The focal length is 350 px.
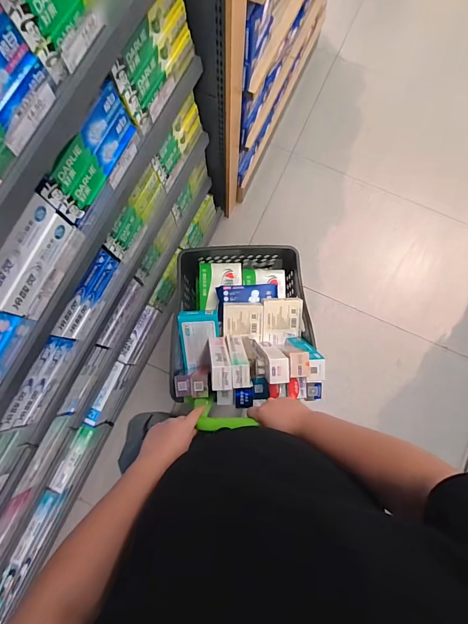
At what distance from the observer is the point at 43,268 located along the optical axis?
0.626 metres

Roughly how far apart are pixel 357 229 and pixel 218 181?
2.287 feet

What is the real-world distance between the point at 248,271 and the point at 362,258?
695 millimetres

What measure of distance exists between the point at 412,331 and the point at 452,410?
1.140ft

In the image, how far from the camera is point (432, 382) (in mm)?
1436

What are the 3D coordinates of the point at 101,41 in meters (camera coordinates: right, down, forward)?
(-0.194, -0.396, 0.506)

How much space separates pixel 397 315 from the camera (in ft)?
4.948

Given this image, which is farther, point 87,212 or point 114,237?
point 114,237

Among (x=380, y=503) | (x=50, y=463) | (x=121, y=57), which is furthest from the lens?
(x=50, y=463)

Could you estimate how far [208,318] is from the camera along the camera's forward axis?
0.966 m

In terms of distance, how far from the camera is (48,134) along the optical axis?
494 millimetres

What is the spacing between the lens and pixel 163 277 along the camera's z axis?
1223 millimetres

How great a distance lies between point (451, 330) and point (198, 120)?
1.286 m

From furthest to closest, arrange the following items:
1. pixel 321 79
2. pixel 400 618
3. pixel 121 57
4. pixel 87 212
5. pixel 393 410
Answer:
pixel 321 79 > pixel 393 410 > pixel 87 212 > pixel 121 57 > pixel 400 618

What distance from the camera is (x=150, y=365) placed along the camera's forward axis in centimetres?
146.4

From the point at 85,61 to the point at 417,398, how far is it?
153.1 cm

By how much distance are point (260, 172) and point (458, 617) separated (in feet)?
5.157

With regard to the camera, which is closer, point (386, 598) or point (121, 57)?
point (386, 598)

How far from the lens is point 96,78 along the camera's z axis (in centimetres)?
54.0

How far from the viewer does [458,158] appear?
167.9 centimetres

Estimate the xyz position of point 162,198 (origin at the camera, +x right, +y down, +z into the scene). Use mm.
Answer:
(-198, -314, 958)

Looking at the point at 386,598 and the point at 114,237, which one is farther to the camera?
the point at 114,237

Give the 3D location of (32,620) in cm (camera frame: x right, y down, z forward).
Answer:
(-20.6, 31.6, 35.4)
